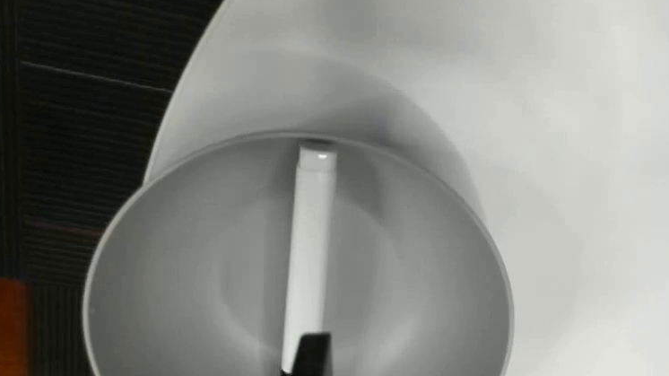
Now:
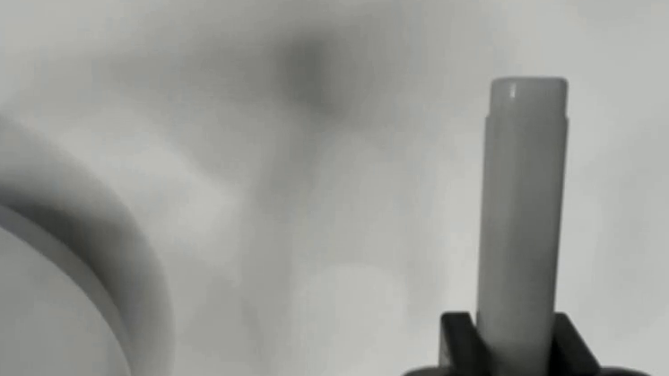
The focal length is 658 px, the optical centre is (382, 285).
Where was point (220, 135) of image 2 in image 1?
[526, 40]
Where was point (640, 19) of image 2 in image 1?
out of view
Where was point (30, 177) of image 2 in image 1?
[356, 115]
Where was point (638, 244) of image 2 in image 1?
out of view
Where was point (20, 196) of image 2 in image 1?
[349, 135]
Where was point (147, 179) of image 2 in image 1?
[459, 97]
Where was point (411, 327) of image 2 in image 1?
out of view
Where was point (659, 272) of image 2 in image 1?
out of view
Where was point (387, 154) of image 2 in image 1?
out of view
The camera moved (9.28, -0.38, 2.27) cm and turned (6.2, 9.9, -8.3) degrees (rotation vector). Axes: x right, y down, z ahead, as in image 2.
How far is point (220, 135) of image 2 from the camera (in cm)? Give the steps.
Same point in image 1: (526, 40)
Lens distortion: small
Corrected for the turn = (526, 40) rotated by (-6.2, -9.9, 8.3) degrees = (434, 137)
Shift in x = 434 − 220 = 214 px
Pixels from centre = 434 − 382 = 52 px
Depth = (focal length × move right − pixels from centre × move ahead) / shift = (658 × 9.28 − 52 × 2.27) / 214 = (6106.24 − 118.04) / 214 = 5988.2 / 214 = 28.0 cm
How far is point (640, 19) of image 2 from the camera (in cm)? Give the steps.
Same point in image 1: out of view, so can't triangulate
Depth ≈ 28.8 cm
